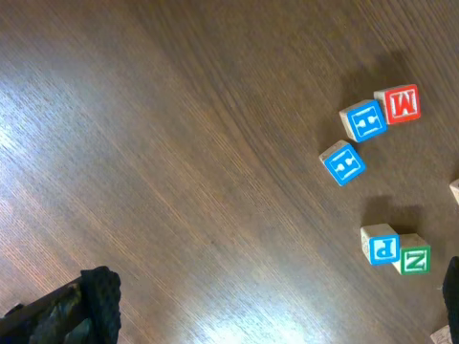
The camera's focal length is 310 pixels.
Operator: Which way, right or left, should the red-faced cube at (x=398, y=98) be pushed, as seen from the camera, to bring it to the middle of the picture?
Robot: Left.
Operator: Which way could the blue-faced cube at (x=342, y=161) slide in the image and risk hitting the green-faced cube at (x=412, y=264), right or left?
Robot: Right.
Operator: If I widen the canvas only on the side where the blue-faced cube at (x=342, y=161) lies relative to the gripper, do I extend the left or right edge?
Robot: Right.
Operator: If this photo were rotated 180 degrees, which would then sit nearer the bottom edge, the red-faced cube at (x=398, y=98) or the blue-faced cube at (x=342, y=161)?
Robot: The red-faced cube.
